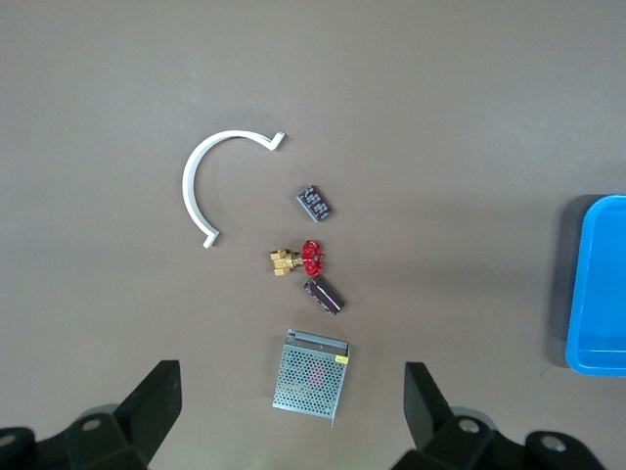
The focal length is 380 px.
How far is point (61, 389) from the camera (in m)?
0.652
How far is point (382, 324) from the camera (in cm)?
58.9
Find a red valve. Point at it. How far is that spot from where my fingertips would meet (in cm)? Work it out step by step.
Where the fingertips would meet: at (292, 382), depth ≈ 16.4 cm
Red valve: at (311, 250), depth ≈ 53.4 cm
Ahead = object depth - fingertip depth = 53.4 - 16.4 = 37.0 cm
Right of the fingertips ≈ 0.4 cm
Down from the fingertips ≈ -4.7 cm
Total distance = √(ahead² + right² + down²) = √(37.0² + 0.4² + (-4.7)²) = 37.3 cm
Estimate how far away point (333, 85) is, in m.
0.523
